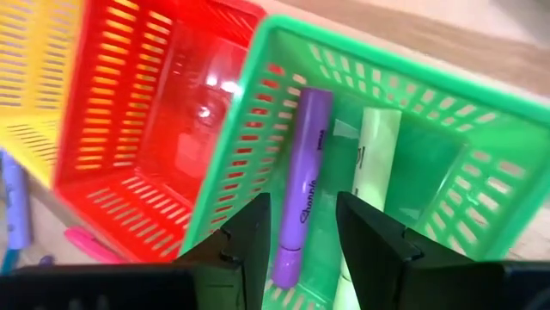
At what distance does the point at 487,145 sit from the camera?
0.380 ft

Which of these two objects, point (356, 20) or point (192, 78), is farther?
point (192, 78)

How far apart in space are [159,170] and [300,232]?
4.94 inches

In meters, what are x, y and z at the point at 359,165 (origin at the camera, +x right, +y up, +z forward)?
(0.041, -0.006, 0.142)

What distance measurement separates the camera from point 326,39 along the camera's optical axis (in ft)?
0.336

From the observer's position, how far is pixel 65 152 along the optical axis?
17.8cm

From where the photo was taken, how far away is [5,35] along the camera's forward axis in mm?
209

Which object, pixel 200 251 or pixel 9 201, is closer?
pixel 200 251

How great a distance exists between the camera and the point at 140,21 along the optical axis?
0.578 ft

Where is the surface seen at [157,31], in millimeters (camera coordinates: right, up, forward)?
(-83, 84, 188)

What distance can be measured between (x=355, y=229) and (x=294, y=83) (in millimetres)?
87

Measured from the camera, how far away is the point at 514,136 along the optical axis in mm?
95

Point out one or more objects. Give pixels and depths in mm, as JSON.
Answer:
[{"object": "purple marker", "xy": [302, 184], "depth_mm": 154}, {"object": "pale marker", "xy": [371, 184], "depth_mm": 140}, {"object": "green basket", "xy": [378, 129], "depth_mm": 136}]

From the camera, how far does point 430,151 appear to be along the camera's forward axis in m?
0.140

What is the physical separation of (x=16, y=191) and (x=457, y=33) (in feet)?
1.354

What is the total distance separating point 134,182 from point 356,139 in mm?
170

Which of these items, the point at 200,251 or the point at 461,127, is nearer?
the point at 200,251

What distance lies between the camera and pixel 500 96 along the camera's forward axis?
0.084 m
